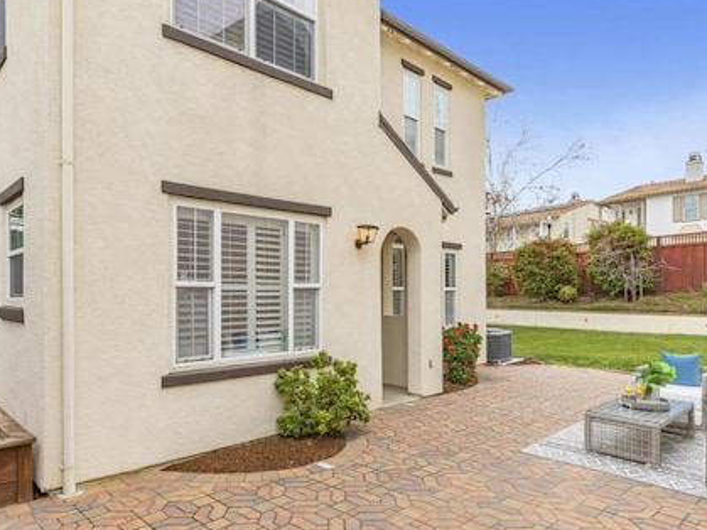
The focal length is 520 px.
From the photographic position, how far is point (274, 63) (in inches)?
288

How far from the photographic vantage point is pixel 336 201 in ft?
25.6

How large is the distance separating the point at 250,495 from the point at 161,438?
1389mm

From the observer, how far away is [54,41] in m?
5.12

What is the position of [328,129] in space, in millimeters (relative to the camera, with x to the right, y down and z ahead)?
(-386, -2009, 7757)

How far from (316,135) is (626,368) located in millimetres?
9860

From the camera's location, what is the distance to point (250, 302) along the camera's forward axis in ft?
22.0

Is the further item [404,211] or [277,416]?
[404,211]

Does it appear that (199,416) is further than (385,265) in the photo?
No

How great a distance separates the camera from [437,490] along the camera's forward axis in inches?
204

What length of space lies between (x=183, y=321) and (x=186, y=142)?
2.11 metres

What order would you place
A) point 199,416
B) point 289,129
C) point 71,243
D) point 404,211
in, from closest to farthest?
point 71,243, point 199,416, point 289,129, point 404,211

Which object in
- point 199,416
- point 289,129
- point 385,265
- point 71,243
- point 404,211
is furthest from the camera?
point 385,265

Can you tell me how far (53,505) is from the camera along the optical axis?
4654 mm

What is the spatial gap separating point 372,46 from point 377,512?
23.1 feet

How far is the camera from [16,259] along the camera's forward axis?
6330 mm

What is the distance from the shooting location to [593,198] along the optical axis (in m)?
43.2

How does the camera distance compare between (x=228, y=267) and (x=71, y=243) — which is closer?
(x=71, y=243)

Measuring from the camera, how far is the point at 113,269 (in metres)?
5.38

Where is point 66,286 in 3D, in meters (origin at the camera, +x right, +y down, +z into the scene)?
(-2.84, 0.21, 4.99)

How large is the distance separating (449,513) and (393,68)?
9.52 meters

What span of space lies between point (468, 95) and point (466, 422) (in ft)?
30.8

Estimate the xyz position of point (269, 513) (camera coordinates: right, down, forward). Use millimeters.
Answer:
(-765, 2250, 4571)
